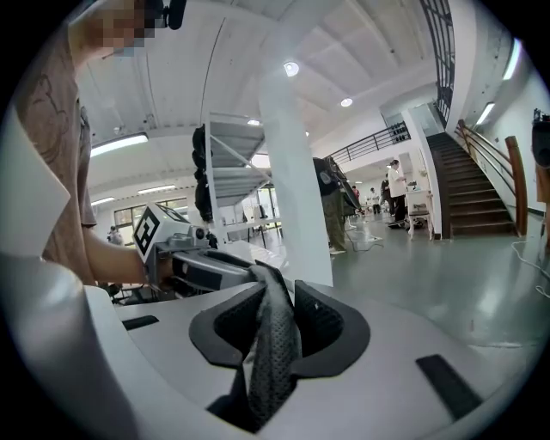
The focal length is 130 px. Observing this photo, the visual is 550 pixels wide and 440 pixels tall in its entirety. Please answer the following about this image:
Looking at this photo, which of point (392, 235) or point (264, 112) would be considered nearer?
point (264, 112)

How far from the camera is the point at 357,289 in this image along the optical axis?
94.4cm

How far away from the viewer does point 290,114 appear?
794 mm

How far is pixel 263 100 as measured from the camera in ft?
2.757

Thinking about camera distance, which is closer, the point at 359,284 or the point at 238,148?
the point at 359,284

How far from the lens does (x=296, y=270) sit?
0.869m

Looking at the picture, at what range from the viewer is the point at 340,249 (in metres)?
1.852

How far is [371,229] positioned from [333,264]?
6.628 feet

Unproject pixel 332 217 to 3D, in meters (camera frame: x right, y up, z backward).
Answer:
(0.755, 0.019, -1.816)

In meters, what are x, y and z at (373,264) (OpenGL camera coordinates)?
(1.068, -0.519, -1.259)

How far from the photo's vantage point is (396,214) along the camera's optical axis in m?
2.484

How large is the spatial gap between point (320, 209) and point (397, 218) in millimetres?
2960

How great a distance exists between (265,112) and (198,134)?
53.1cm

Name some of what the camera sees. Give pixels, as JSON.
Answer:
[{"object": "textured strip", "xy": [276, 344]}]

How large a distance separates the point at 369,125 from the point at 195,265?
24.419ft

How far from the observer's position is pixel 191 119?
5.060 feet

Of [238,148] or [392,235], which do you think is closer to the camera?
[238,148]

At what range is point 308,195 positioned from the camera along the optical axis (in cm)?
82.8
